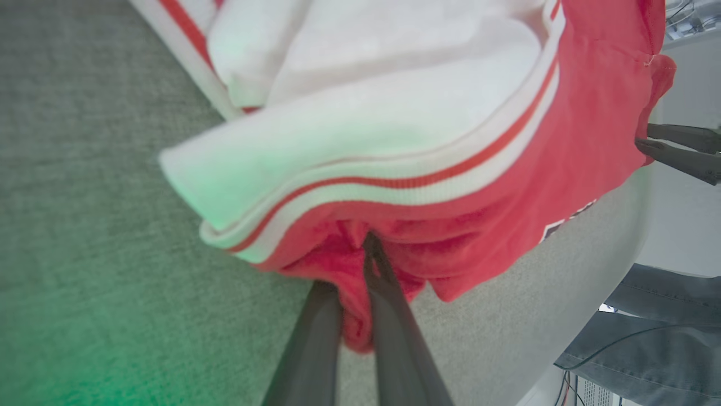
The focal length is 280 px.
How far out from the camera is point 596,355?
1.725 feet

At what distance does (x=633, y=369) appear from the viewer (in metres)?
0.48

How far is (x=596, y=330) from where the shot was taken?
0.55 m

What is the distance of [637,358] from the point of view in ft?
1.60

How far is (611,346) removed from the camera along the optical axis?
0.52 m
